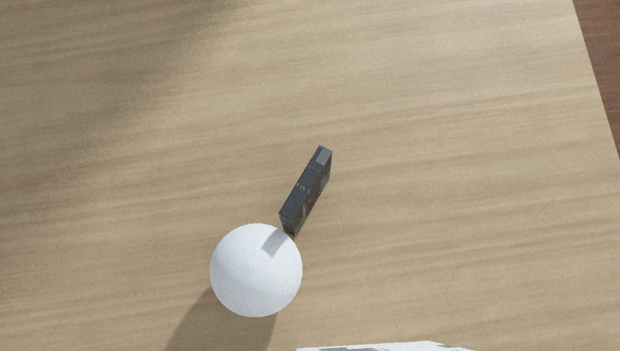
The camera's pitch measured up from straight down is 15 deg.
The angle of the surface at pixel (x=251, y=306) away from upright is 38 deg.
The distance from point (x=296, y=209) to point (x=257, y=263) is 1.7 in.
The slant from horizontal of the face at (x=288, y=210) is 0 deg.
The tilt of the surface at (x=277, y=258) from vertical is 56 deg.
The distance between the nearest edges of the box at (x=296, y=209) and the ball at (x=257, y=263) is 0.2 in.
